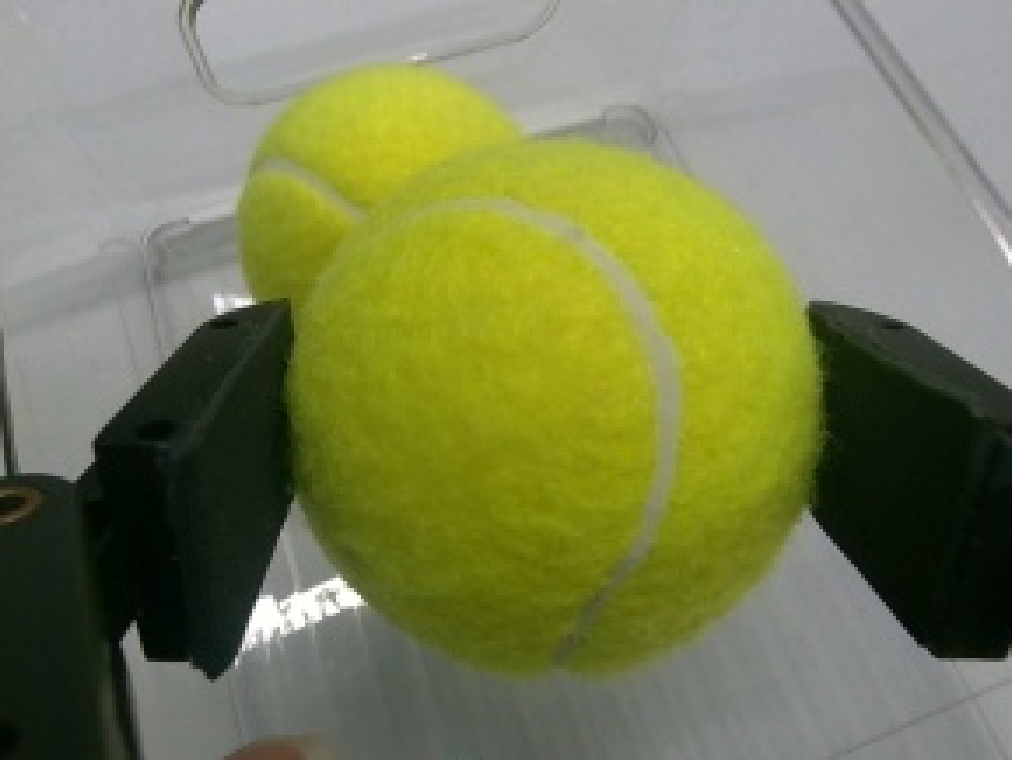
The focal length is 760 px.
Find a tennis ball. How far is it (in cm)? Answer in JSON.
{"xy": [555, 383], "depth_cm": 8.0}
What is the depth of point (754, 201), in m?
0.213
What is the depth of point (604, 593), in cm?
8.5
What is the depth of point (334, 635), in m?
0.164
